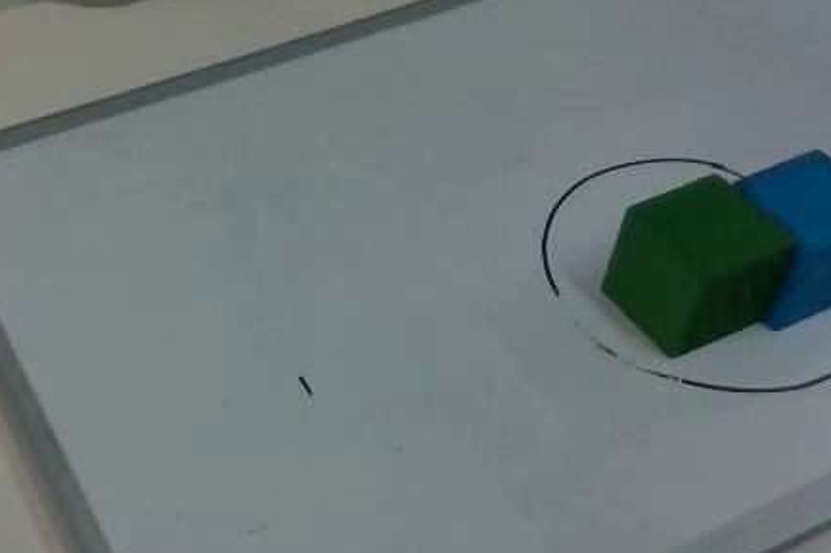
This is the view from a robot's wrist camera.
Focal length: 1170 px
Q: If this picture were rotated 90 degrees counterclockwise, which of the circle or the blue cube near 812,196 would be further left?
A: the blue cube
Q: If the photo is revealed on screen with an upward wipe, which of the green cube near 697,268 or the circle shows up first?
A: the circle
